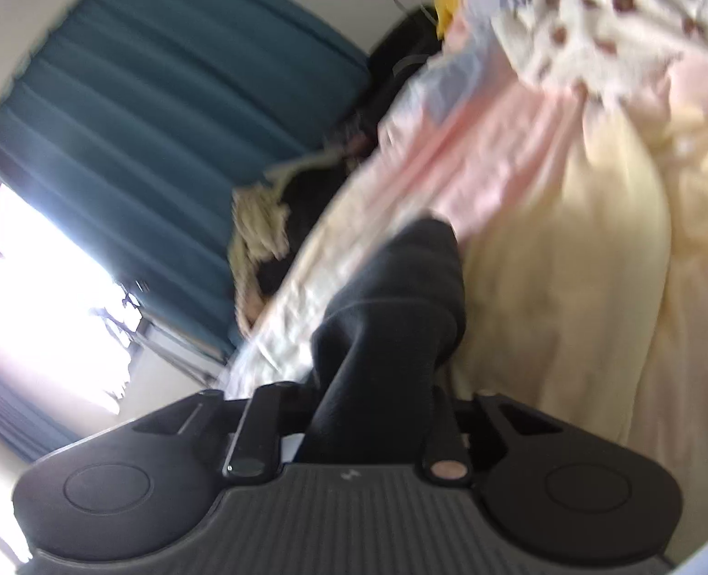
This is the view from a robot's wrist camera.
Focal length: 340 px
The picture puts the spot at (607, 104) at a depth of 0.2 m.
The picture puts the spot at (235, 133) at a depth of 1.4 m.
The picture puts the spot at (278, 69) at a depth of 1.4 m.
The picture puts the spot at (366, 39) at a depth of 1.5 m.
